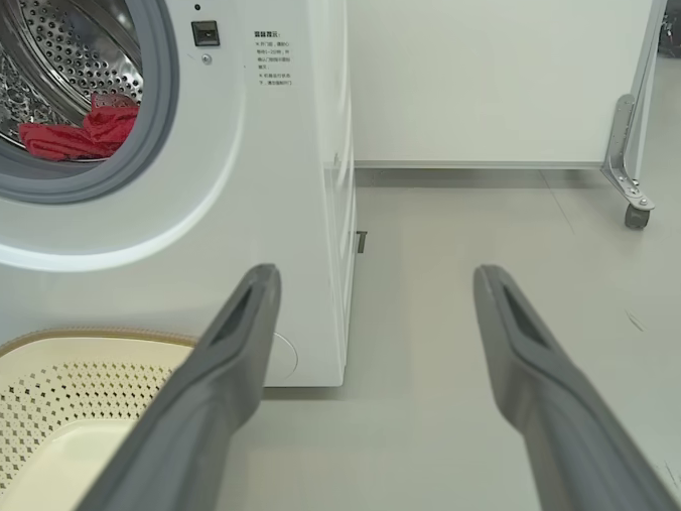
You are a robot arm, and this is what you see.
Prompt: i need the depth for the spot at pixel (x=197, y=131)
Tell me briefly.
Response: Maybe 45.3 cm.

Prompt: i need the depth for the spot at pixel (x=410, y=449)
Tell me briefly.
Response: Maybe 57.4 cm.

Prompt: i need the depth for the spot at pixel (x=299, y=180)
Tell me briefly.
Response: Maybe 45.9 cm.

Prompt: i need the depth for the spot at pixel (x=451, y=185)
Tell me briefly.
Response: Maybe 111.5 cm.

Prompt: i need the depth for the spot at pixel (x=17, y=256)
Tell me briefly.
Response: Maybe 53.9 cm.

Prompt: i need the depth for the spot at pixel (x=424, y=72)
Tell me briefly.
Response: Maybe 96.6 cm.

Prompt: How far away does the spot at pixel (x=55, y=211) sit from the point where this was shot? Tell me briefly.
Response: 51.4 cm or so.

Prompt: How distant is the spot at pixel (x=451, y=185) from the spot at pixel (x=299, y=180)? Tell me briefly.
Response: Around 72.3 cm, point to point.

